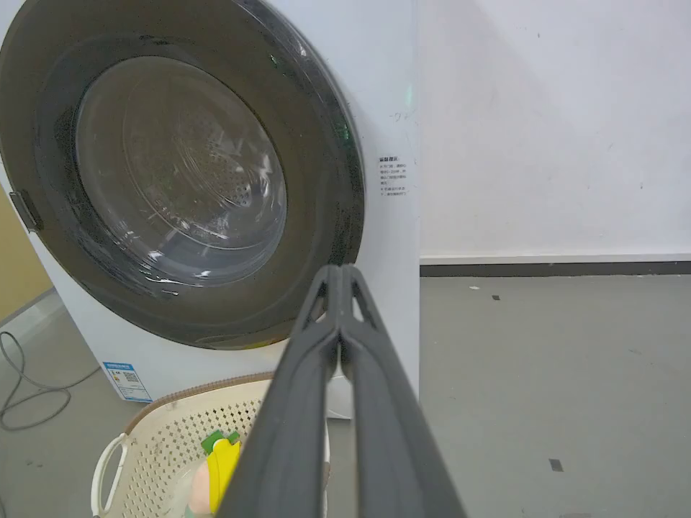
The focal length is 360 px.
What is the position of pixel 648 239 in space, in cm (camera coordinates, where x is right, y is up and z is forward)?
(78.9, 5.2, 92.0)

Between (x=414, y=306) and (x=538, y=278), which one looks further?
(x=538, y=278)

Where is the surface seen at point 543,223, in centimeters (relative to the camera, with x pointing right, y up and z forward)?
(51.5, 9.3, 93.1)

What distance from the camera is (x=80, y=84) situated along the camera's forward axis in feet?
1.311

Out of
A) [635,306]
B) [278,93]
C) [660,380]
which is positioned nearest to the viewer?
[278,93]

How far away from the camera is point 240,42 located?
32.8 centimetres

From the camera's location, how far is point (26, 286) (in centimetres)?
101.8

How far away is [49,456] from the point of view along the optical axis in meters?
0.655

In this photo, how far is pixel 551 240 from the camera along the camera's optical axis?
952 millimetres

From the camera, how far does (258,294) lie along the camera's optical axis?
50.3cm

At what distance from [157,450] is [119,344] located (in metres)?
0.204

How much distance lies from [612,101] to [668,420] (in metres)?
0.655

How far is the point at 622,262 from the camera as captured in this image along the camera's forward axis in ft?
3.114

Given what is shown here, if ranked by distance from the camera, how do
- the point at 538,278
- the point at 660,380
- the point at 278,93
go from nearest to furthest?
the point at 278,93 → the point at 660,380 → the point at 538,278

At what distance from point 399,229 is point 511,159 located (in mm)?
581

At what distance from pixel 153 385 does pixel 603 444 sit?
81.3cm

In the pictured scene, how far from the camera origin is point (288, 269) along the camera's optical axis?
47.1 centimetres

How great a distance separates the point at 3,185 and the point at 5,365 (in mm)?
735

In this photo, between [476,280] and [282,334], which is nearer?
[282,334]

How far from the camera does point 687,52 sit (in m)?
0.714

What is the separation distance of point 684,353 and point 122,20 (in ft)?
3.585

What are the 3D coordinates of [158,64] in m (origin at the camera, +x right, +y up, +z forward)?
(-0.215, 0.225, 0.390)

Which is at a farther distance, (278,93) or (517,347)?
(517,347)
